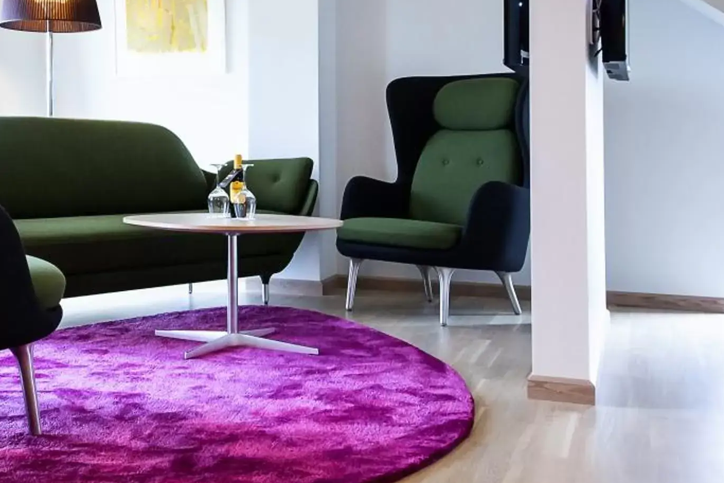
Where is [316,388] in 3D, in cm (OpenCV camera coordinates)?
(-14, 43, 303)

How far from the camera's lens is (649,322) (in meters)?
4.59

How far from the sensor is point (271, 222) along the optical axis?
3.42 meters

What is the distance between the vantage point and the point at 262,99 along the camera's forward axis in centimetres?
517

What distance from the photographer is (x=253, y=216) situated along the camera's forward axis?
3.61 meters

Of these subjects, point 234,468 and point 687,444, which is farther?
point 687,444

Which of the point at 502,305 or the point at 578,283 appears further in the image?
the point at 502,305

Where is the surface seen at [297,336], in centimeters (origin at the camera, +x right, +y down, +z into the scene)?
(-25, 35, 384)

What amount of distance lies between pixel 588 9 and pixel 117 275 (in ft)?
6.54

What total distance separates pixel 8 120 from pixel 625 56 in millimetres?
2666

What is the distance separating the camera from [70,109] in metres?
5.72

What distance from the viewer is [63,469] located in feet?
7.22

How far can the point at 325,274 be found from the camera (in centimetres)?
527

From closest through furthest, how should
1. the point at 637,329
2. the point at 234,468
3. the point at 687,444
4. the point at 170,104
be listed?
the point at 234,468 → the point at 687,444 → the point at 637,329 → the point at 170,104

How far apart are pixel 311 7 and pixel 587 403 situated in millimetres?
2731

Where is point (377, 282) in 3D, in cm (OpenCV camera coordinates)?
(7, 21, 534)

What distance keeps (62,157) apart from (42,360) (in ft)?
4.82

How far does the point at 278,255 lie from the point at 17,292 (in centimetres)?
234

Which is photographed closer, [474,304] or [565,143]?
[565,143]

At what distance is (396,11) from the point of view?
5260 mm

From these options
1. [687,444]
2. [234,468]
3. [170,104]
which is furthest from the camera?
[170,104]

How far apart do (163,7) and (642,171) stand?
8.77ft

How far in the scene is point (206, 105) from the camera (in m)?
5.51
